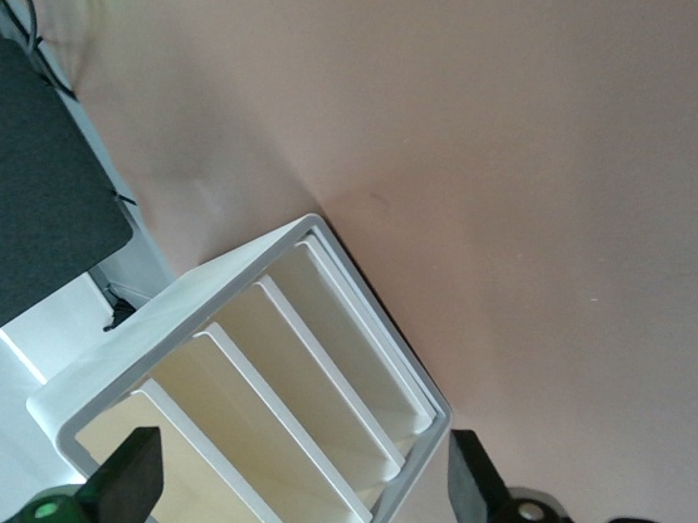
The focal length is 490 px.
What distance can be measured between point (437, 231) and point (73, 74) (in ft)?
1.802

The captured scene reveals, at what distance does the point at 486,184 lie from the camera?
34.6 cm

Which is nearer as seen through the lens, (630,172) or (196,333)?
(630,172)

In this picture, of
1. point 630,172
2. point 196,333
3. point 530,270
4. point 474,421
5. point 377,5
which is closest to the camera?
point 630,172

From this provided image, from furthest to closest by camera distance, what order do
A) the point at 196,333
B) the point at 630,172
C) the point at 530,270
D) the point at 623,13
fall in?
the point at 196,333, the point at 530,270, the point at 630,172, the point at 623,13

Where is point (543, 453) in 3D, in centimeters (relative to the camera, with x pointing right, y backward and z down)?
(19.4, -48.5, 19.2)

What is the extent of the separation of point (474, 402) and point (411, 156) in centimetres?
27.8

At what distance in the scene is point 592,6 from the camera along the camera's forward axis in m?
0.247

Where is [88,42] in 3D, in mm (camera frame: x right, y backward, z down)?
(-308, -569, -259)

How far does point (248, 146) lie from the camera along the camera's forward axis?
0.495 m

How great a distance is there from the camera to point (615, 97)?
26.4 cm

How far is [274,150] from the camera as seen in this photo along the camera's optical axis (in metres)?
0.471

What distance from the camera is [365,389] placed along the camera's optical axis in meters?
0.567

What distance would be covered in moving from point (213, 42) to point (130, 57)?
0.156 meters

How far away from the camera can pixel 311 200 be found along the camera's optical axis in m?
0.482

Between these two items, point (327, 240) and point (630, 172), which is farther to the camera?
point (327, 240)

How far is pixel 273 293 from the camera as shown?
44.2 cm

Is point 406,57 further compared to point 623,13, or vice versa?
point 406,57

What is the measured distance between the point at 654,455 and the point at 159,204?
66.3 cm

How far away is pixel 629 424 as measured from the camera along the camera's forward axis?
15.47 inches

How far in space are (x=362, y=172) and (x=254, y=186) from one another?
16.1 cm

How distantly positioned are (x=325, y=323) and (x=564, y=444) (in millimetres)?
259

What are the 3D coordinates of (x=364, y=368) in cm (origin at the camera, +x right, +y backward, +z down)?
(1.7, -55.6, 12.3)
